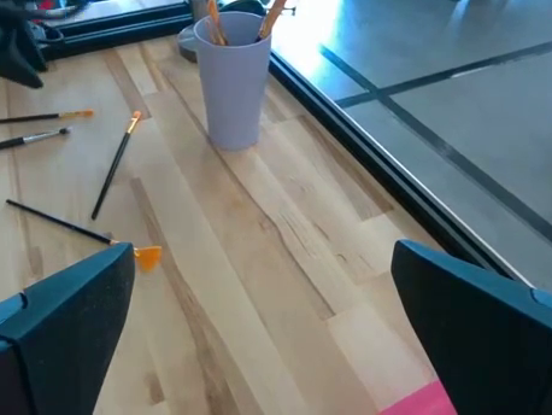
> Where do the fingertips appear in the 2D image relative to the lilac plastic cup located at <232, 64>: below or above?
below
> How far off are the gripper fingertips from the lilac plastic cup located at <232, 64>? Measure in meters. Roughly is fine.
0.29
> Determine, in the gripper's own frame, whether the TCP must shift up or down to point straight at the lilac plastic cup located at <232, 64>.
up
